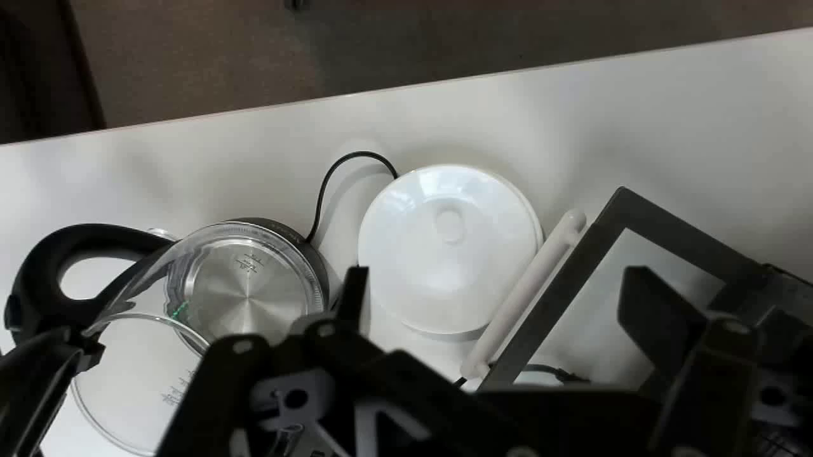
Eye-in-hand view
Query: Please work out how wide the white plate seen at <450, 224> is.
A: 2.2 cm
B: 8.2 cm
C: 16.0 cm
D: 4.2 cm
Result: C
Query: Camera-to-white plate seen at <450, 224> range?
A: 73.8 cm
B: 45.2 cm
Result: B
